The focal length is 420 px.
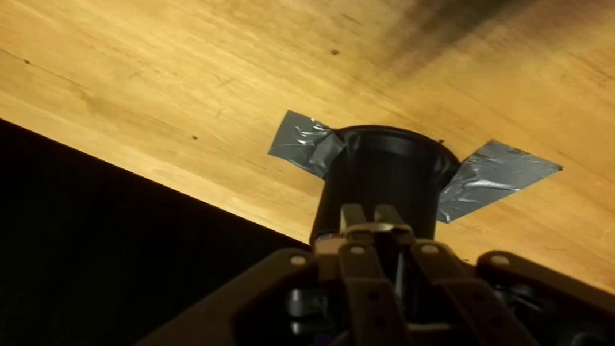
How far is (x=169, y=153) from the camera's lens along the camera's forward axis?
1.273ft

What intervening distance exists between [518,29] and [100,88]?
0.912ft

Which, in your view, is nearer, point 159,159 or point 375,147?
point 375,147

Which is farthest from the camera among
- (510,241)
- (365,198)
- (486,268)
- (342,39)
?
(510,241)

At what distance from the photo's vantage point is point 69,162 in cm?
62.4

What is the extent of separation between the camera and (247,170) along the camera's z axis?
377 mm

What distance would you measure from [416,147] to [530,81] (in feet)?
0.25

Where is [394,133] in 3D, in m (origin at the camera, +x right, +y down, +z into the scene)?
(0.053, -0.024, 0.263)

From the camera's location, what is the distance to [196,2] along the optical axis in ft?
0.69

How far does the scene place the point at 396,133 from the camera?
0.26 m

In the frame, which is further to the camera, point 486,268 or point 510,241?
point 510,241

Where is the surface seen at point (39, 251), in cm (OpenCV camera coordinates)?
(-37.7, 11.0, 58.0)

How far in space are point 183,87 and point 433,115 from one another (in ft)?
0.53

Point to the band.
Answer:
(380,227)

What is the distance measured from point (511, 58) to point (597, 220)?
0.589ft

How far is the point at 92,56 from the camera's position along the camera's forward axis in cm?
27.5

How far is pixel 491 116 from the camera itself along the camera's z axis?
233mm

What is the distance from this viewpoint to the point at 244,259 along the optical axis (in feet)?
2.36
